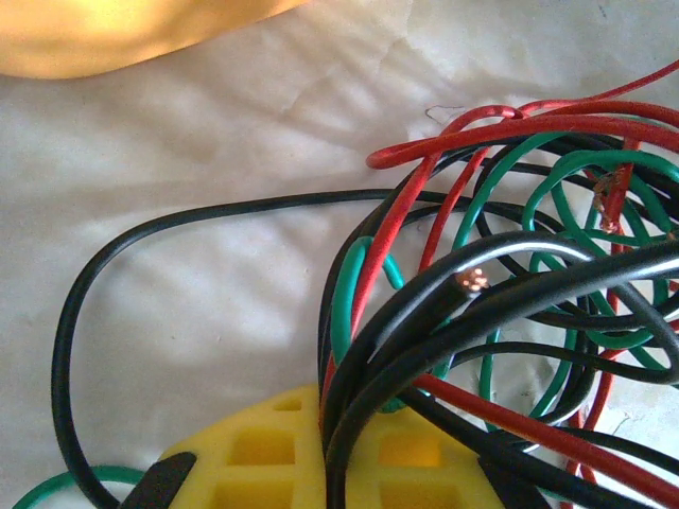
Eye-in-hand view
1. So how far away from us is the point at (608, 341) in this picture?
about 10.0 cm
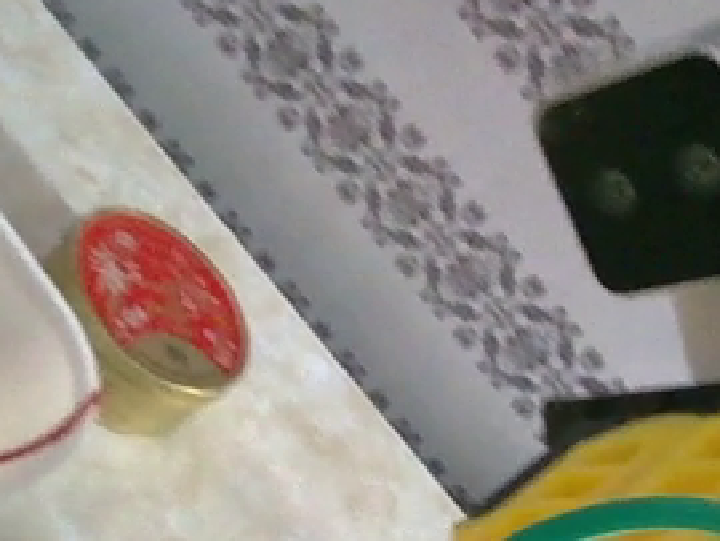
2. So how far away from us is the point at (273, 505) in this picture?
about 50.1 cm
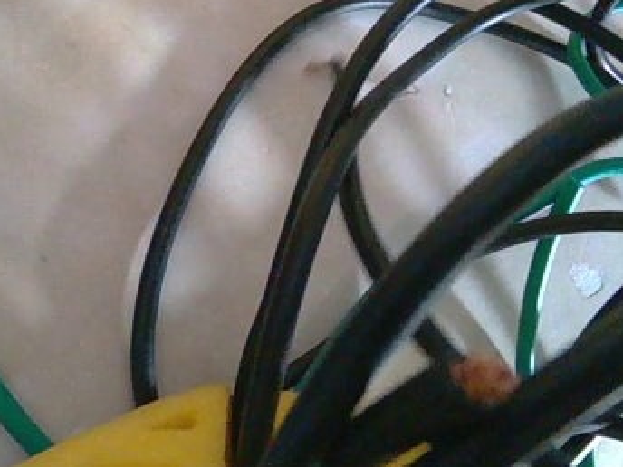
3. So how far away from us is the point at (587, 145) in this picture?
about 5.1 cm
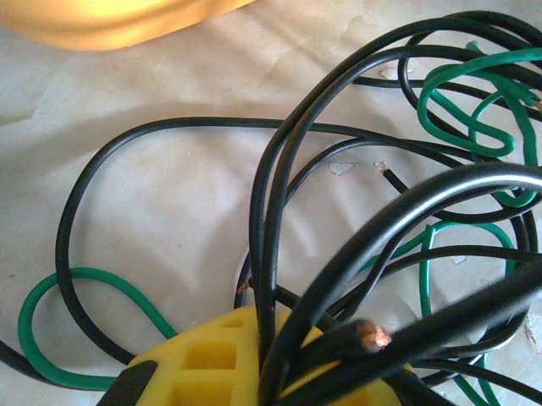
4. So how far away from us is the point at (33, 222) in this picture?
about 9.7 cm
